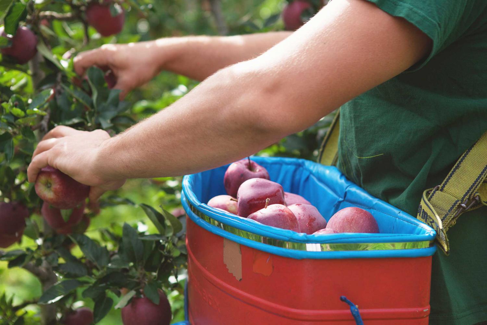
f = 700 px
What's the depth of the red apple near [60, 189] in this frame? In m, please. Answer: Around 1.202 m
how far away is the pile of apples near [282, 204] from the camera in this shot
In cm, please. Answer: Around 105.9 cm
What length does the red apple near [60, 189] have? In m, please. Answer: Around 0.090 m
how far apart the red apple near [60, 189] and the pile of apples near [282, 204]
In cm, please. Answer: Around 40.2 cm
